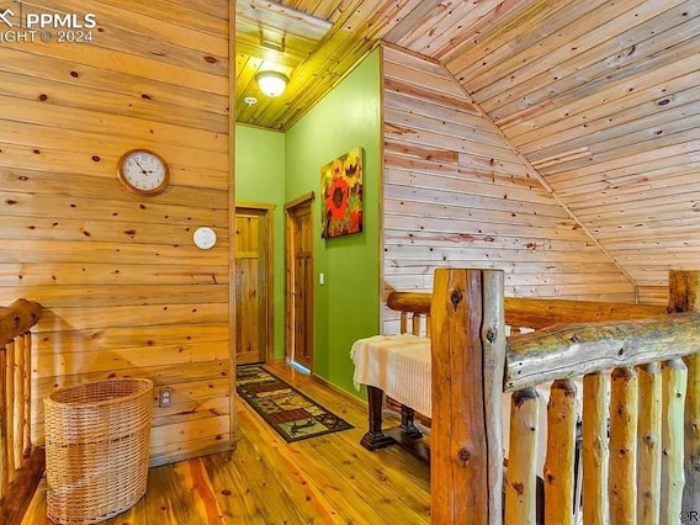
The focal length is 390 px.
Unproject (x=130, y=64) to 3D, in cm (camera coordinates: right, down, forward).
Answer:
(-129, -116, 223)

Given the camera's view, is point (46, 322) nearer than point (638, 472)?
No

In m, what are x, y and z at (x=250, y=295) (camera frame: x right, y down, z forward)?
(-1.24, 0.41, 4.79)

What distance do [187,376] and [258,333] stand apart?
97.7 inches

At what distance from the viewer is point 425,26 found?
2995 mm

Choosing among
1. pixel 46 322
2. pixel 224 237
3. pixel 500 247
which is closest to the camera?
pixel 46 322

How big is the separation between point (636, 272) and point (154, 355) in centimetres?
504

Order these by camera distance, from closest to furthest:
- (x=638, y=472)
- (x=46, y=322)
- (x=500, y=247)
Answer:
(x=638, y=472), (x=46, y=322), (x=500, y=247)

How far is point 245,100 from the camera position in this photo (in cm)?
410

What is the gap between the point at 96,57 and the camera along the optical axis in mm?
2149

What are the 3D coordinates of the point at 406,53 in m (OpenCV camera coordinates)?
(0.47, -1.76, 3.29)

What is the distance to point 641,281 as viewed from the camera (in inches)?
183

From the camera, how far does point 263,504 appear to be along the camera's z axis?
1953 millimetres

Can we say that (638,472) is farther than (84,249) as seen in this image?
No

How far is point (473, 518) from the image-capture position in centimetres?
87

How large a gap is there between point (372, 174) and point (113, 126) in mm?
1871

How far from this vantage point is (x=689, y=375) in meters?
1.44

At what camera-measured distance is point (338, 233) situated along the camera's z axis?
3674mm

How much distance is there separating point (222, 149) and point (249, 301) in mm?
2630

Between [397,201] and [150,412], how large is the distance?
89.2 inches

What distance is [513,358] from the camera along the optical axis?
2.97ft

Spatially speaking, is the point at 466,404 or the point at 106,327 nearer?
the point at 466,404

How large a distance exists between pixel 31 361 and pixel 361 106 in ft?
9.68
